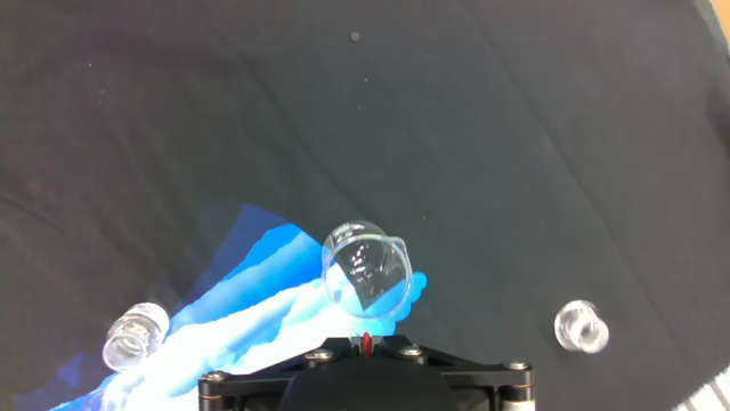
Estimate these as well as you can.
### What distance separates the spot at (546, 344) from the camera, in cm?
60.0 centimeters

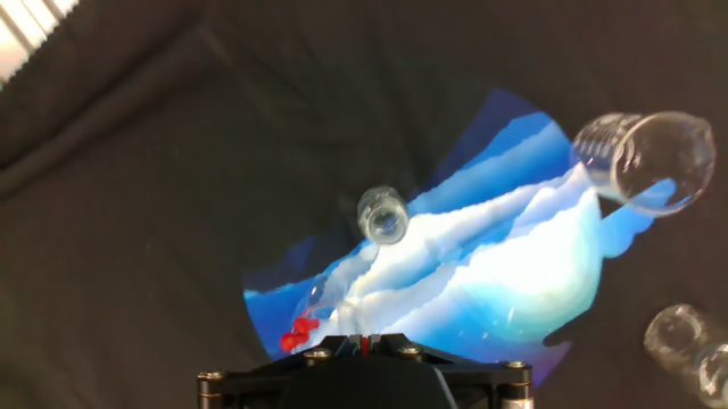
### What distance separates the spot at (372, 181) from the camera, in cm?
50.0 centimeters

